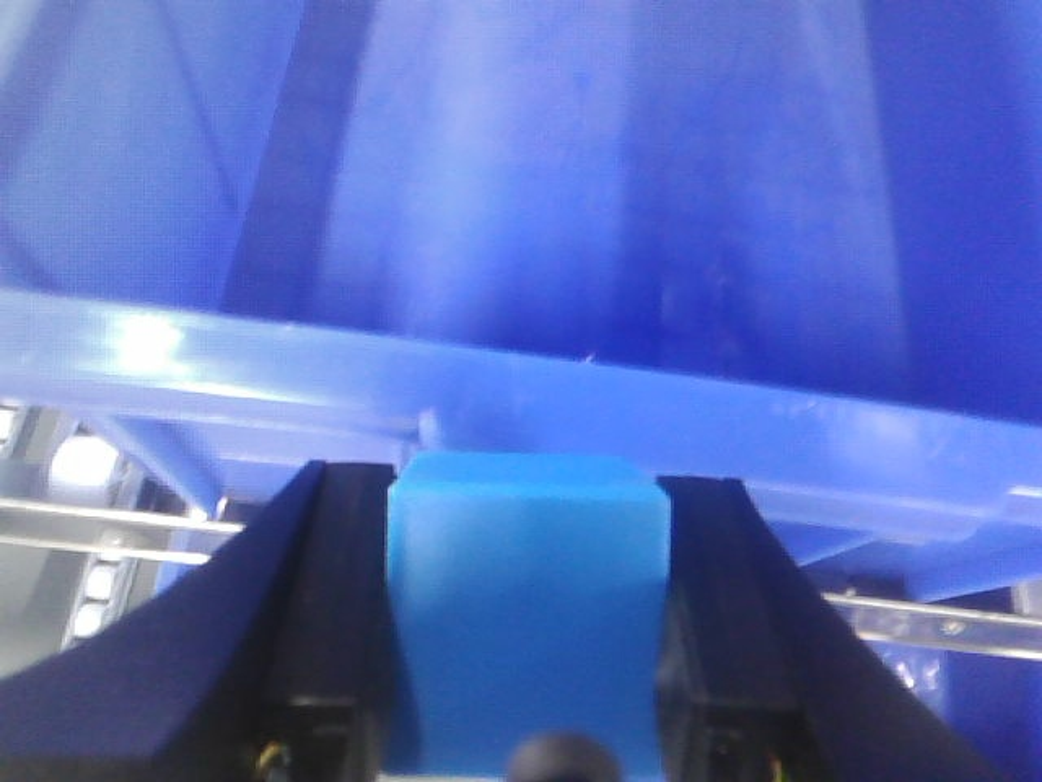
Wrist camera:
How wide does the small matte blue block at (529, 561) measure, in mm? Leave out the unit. 31
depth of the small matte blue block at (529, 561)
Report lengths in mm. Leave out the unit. 94
